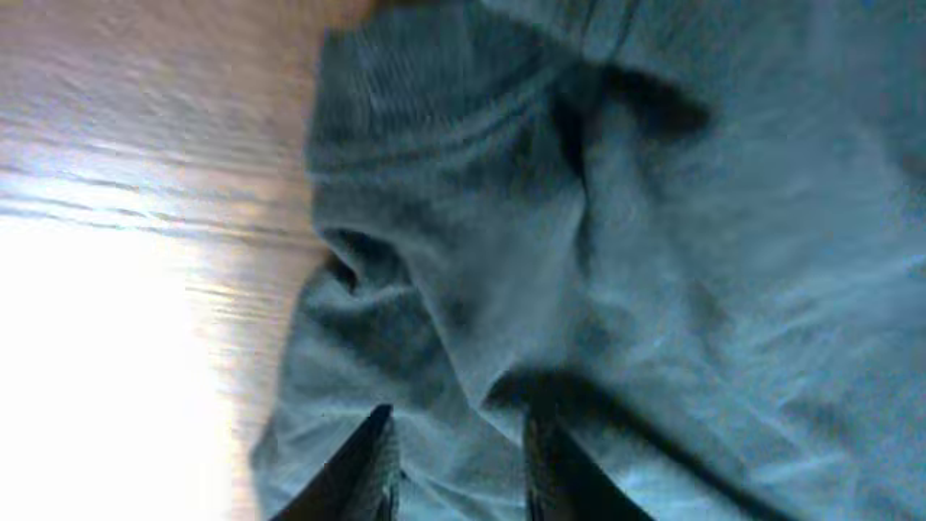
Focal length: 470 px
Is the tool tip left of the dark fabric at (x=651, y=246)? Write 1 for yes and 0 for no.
1

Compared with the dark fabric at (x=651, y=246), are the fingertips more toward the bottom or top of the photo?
Bottom

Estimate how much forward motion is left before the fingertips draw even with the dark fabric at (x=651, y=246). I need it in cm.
Approx. 5 cm

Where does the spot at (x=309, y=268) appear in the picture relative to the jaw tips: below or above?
Above

